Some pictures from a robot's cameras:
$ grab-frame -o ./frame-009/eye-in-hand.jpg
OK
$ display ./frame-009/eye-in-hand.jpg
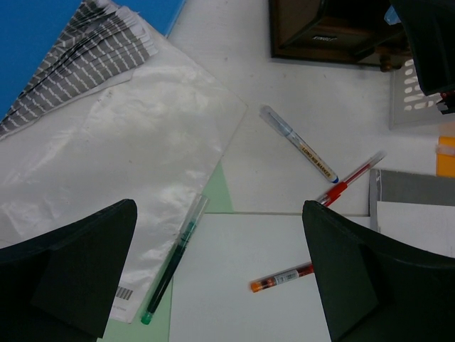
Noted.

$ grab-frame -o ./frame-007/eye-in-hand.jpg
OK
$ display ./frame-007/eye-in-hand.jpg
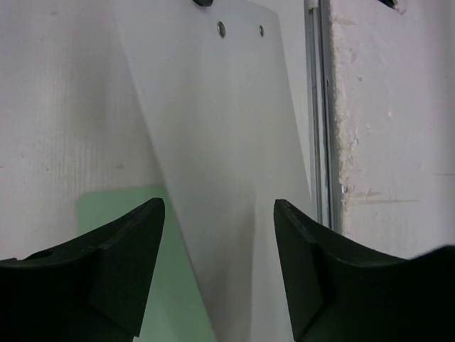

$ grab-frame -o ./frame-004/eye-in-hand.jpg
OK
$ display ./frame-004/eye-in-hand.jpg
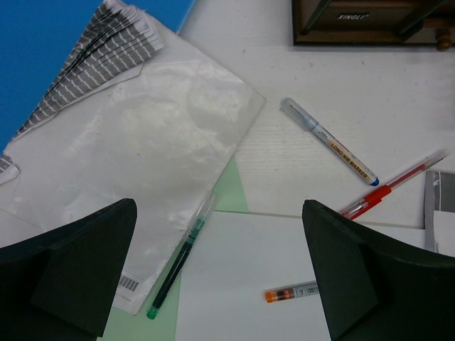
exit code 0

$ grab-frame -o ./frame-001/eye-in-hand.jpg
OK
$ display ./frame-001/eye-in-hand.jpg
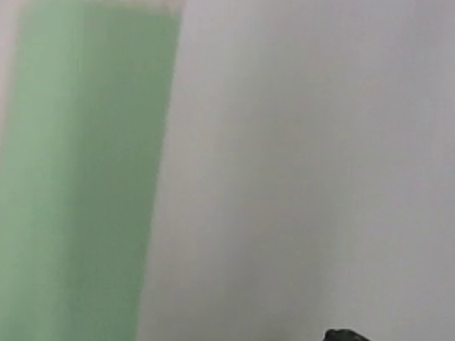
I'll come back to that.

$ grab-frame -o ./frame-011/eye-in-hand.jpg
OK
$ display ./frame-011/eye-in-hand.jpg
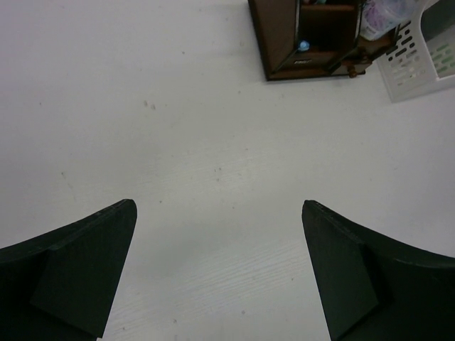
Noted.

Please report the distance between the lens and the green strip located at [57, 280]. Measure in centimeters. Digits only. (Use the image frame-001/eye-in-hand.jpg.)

22.8

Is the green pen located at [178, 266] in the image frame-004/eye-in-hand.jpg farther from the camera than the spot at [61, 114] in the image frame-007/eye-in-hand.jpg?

Yes

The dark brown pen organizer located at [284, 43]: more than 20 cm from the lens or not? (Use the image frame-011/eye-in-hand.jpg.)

Yes

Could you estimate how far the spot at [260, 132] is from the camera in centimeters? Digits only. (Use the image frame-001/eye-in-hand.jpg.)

24.3

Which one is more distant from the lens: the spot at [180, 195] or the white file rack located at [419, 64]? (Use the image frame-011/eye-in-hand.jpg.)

white file rack located at [419, 64]

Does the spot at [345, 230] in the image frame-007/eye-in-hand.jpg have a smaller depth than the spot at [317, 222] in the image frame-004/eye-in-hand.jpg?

No

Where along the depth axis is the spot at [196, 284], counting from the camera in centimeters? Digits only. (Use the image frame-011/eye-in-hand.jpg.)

36.5

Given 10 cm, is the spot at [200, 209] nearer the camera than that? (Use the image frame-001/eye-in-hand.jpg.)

No

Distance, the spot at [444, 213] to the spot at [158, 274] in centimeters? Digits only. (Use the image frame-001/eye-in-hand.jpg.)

10.4

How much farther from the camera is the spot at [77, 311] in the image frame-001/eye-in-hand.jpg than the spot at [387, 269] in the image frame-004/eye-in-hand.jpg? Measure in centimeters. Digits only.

15.7

